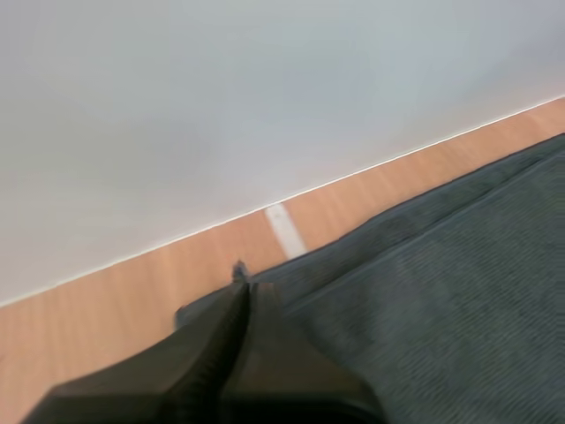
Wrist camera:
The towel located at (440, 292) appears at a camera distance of 183 mm.
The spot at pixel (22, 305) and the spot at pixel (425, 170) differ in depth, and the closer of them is the spot at pixel (22, 305).
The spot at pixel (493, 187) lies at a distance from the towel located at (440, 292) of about 82 mm.
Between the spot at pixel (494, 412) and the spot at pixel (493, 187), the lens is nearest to the spot at pixel (494, 412).
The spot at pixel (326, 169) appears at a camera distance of 196 mm.
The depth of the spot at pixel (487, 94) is 202 mm.
